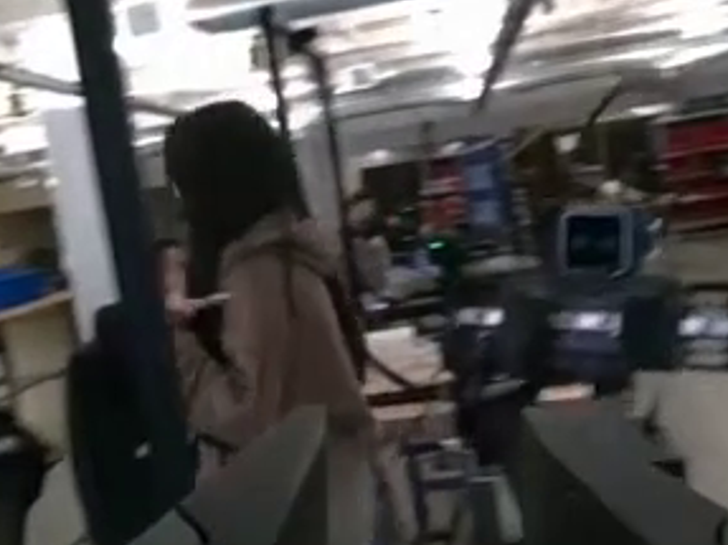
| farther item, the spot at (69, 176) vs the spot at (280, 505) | spot at (69, 176) |
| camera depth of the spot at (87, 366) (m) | 2.35 |
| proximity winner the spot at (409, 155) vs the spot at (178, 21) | spot at (178, 21) |
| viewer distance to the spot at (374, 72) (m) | 5.39 |
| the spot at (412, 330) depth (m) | 2.76 |
